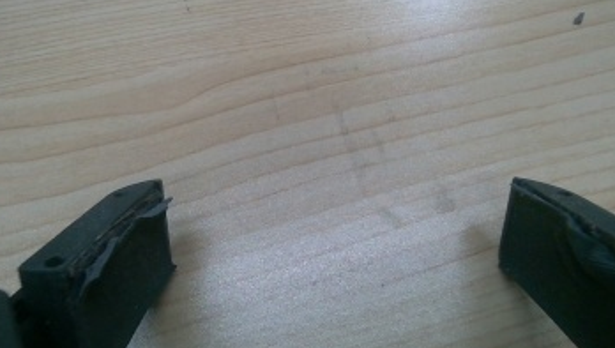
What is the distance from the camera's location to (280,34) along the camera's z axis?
141 millimetres

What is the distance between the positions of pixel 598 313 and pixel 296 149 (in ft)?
0.273

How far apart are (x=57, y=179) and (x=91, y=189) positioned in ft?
0.039

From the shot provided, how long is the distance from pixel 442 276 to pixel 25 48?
6.37 inches

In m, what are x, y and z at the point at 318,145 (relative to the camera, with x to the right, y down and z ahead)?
(0.004, -0.009, 0.123)

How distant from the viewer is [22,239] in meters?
0.106

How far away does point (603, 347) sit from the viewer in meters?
0.066

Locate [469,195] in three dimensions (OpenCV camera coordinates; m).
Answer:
(0.049, 0.006, 0.117)

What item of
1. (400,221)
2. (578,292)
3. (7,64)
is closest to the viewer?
(578,292)

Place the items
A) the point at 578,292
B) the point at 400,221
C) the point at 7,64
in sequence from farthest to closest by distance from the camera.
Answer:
the point at 7,64 → the point at 400,221 → the point at 578,292

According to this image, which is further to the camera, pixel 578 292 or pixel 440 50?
pixel 440 50

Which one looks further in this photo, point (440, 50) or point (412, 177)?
point (440, 50)

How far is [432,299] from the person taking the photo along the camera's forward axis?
10.4cm

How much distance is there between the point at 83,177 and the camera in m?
0.115

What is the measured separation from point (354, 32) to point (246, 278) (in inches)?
3.75

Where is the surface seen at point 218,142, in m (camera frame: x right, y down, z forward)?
(-0.029, -0.010, 0.122)

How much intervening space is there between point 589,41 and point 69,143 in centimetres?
18.5

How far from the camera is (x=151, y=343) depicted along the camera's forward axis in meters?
0.097

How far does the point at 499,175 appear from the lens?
120 mm

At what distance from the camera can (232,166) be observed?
118 millimetres

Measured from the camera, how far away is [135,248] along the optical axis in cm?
7.4

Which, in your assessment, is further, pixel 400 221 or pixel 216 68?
pixel 216 68

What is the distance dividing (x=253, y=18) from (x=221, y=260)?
9.1cm
